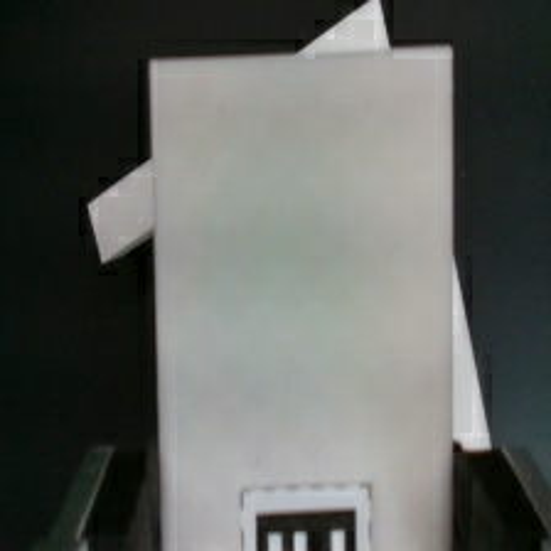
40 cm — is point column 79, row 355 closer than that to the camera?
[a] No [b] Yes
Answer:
[b]
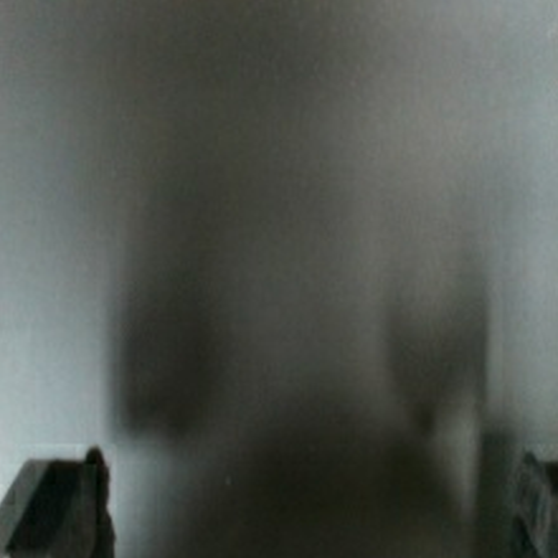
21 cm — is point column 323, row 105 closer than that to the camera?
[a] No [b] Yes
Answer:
[b]
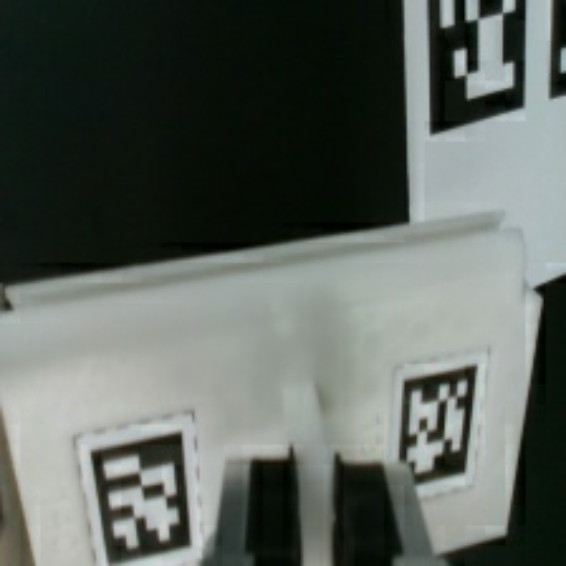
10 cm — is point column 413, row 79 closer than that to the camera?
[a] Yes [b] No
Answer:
[b]
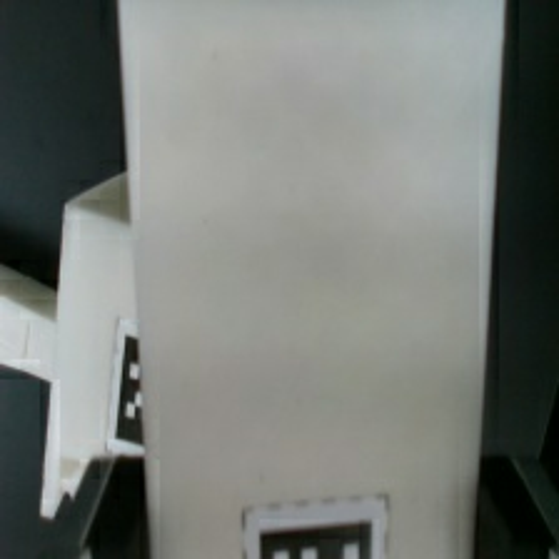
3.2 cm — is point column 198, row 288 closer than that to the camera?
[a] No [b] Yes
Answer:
[a]
